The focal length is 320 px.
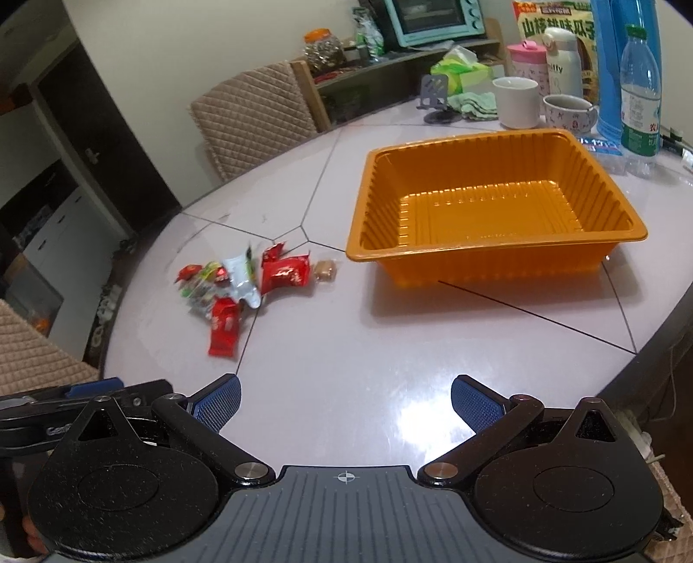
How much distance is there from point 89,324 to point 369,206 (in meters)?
2.51

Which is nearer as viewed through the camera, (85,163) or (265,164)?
(265,164)

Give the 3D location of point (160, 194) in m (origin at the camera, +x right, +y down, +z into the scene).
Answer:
(-1.765, -0.995, 2.612)

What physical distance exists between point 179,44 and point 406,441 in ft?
5.26

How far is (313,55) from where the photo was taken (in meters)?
1.04

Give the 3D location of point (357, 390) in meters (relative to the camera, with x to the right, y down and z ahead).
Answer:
(0.009, 0.078, 0.268)

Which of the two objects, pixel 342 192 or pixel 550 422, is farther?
pixel 342 192

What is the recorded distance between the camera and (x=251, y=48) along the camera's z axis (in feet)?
3.47

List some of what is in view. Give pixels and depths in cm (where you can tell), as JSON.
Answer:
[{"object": "water bottle", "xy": [640, 95]}, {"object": "tray", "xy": [477, 264], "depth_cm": 27.1}]

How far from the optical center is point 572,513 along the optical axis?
3.7cm

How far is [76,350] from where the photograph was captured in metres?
1.65

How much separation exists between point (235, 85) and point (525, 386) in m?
1.32

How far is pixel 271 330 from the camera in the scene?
344 millimetres

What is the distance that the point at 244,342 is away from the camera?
0.35 m

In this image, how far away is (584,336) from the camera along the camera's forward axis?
22.2 cm

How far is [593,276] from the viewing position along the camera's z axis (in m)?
0.25

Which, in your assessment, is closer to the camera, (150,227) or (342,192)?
(342,192)

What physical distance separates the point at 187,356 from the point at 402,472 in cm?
37.1
